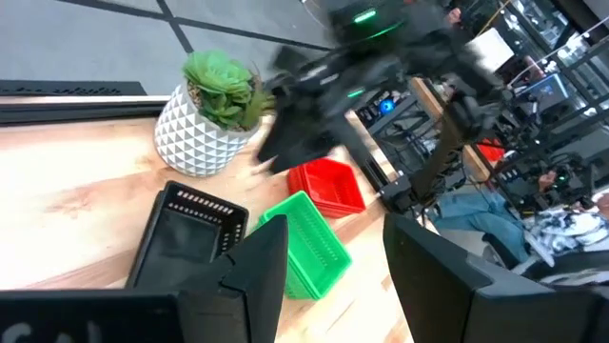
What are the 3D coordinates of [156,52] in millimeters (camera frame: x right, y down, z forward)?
(-932, -753, 1888)

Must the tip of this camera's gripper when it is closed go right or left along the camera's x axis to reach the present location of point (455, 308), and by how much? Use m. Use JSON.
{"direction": "right", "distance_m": 0.021}

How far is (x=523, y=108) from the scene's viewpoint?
3175 mm

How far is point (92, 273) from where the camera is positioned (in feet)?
1.14

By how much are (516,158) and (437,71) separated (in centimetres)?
260.9

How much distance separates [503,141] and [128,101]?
3.32 meters

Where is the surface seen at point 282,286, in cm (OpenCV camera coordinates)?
(-0.8, 3.4, 9.4)

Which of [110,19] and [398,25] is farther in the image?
[110,19]

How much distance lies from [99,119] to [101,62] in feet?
4.78

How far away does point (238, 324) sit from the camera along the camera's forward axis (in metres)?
0.06

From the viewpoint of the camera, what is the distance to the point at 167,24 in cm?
210.6

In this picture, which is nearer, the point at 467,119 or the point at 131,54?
the point at 467,119

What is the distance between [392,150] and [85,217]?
2.81 meters

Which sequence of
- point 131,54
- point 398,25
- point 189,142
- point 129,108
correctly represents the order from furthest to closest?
point 131,54, point 129,108, point 189,142, point 398,25

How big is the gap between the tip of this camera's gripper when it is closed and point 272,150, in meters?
0.27

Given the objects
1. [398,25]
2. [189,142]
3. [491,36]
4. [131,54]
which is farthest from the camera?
[491,36]

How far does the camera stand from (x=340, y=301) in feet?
1.85

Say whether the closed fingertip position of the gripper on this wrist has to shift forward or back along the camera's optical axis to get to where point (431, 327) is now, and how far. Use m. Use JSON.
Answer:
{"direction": "back", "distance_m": 0.035}

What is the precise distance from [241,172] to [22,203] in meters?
0.31

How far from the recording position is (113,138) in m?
0.45

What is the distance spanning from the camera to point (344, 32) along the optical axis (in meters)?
0.30

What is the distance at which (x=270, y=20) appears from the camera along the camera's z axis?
127.73 inches

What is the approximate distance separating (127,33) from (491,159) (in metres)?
2.49

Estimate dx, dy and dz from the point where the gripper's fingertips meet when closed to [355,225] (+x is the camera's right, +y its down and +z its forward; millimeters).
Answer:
(102, 99, 612)

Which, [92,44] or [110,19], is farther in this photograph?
[110,19]

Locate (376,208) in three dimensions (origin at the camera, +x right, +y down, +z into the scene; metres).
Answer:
(0.184, 0.089, 0.825)

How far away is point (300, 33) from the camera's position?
140.14 inches
